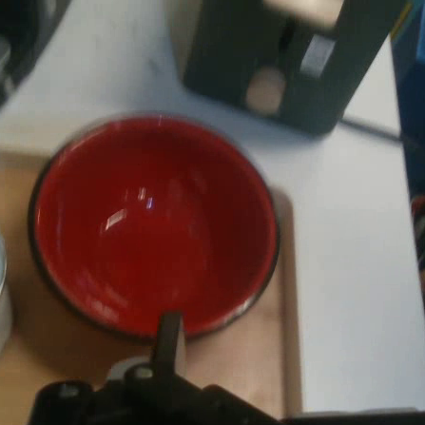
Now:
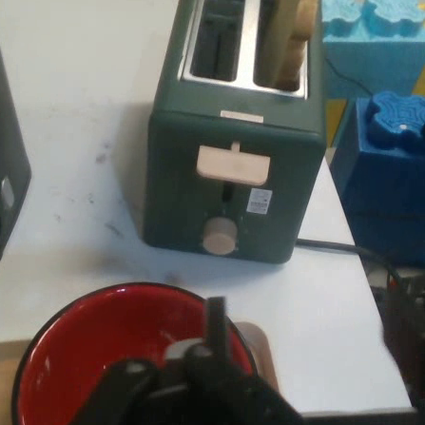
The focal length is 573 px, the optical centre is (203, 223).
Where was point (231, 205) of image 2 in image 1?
[286, 55]
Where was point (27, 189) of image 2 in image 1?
[69, 3]
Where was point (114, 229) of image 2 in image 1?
[154, 66]
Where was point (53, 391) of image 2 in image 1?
[72, 203]
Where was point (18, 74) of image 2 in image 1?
out of view
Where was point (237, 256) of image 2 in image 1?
[278, 118]
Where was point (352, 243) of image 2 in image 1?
[398, 132]
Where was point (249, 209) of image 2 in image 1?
[304, 63]
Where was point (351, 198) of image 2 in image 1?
hidden
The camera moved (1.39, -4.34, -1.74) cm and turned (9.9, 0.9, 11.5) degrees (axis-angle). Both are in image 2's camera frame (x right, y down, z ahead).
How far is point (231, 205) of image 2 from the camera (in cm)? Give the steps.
Same point in image 1: (286, 55)
Lens distortion: small
With the camera's turn undone = (286, 55) rotated by (-9.9, -0.9, -11.5) degrees = (250, 146)
Parallax in y = 146 - 205 = -59 px
Pixels from centre = 146 - 223 = -77 px
Depth = (focal length × move down - pixels from centre × move ahead) / parallax = (573 × (-4.34) - (-77) × (-1.74)) / (-59) = (-2486.82 - 133.98) / (-59) = -2620.8 / (-59) = 44.4 cm
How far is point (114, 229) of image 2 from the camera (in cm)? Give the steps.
Same point in image 1: (154, 66)
Lens distortion: small
With the camera's turn undone = (154, 66) rotated by (-9.9, -0.9, -11.5) degrees = (127, 181)
Parallax in y = 181 - 229 = -48 px
Pixels from centre = 181 - 223 = -42 px
Depth = (focal length × move down - pixels from centre × move ahead) / parallax = (573 × (-4.34) - (-42) × (-1.74)) / (-48) = (-2486.82 - 73.08) / (-48) = -2559.9 / (-48) = 53.3 cm
